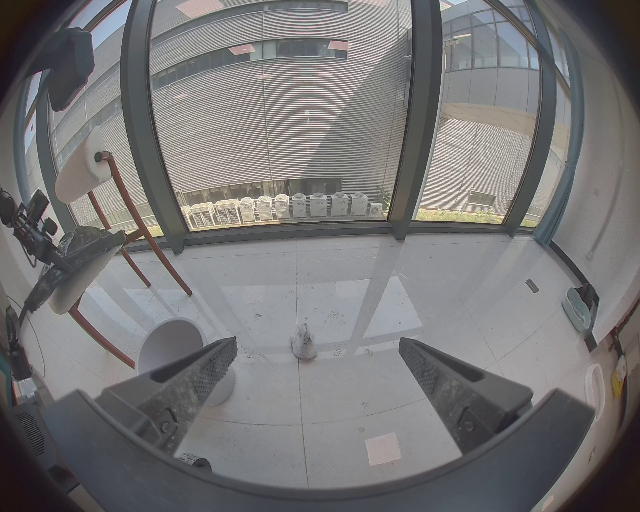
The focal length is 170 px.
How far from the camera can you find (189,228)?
1030 millimetres

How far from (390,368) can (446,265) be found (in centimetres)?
64.3

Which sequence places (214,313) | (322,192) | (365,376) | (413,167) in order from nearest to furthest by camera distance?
(365,376) < (214,313) < (413,167) < (322,192)

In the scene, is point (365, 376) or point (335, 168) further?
point (335, 168)

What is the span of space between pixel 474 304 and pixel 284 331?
0.842 m

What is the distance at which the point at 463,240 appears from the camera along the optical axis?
37.96 inches

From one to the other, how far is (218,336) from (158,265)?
0.726 meters

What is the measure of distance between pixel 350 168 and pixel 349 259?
518mm

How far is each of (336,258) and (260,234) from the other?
475mm

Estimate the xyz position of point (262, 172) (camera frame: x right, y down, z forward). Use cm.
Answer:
(-31.1, -46.5, 87.9)

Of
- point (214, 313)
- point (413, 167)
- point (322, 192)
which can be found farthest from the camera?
point (322, 192)

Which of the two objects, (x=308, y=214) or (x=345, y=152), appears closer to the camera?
(x=345, y=152)

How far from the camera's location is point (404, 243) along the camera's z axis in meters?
0.946

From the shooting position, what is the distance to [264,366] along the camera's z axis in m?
0.501

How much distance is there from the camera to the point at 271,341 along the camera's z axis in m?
0.566

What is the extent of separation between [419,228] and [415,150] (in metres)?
0.491

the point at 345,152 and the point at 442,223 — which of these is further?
the point at 442,223

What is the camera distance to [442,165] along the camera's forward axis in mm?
866

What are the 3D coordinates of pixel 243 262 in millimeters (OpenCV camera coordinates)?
(-390, 32, 858)

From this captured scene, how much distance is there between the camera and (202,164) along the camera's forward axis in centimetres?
79.4

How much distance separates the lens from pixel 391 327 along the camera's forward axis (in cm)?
58.3

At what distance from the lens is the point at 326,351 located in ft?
1.752

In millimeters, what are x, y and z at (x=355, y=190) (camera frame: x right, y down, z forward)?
(229, -398, 996)
